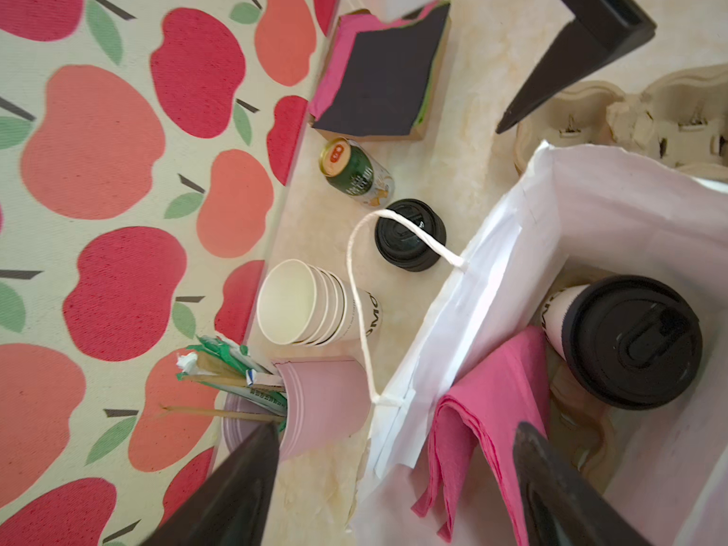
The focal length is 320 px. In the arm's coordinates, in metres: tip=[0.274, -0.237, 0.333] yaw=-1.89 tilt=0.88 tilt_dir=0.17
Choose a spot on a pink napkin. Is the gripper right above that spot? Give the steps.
Pink napkin: pixel (498, 398)
Where the gripper would land: (485, 396)
Gap right in the picture ≈ 0.004 m
Gap up in the picture ≈ -0.003 m
Picture right, in the arm's axes = (cos(yaw), sin(yaw)) = (cos(-1.89), sin(-1.89)) = (-0.314, -0.949)
Picture up, in the arm's axes = (-sin(yaw), cos(yaw)) = (0.949, -0.314)
Move = gap right × picture right + gap up × picture up = 0.004 × (-0.314, -0.949) + (-0.003) × (0.949, -0.314) = (-0.004, -0.003) m
Goal = tip + move = (0.274, -0.237) + (-0.004, -0.003) = (0.270, -0.240) m
Distance to move = √((-0.004)² + (-0.003)²) = 0.005 m
Lined up (within 0.02 m)? 0.005 < 0.02, so yes
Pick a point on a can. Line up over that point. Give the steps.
Can: pixel (349, 167)
Where the gripper would land: (485, 396)
Gap right in the picture ≈ -0.181 m
Gap up in the picture ≈ 0.247 m
Picture right, in the arm's axes = (cos(yaw), sin(yaw)) = (cos(-1.89), sin(-1.89)) = (-0.314, -0.949)
Picture up, in the arm's axes = (-sin(yaw), cos(yaw)) = (0.949, -0.314)
Move = gap right × picture right + gap up × picture up = -0.181 × (-0.314, -0.949) + 0.247 × (0.949, -0.314) = (0.291, 0.094) m
Goal = tip + move = (0.274, -0.237) + (0.291, 0.094) = (0.565, -0.143) m
Distance to move = √(0.291² + 0.094²) = 0.306 m
Lined up before moving (within 0.02 m)? 0.306 ≥ 0.02, so no
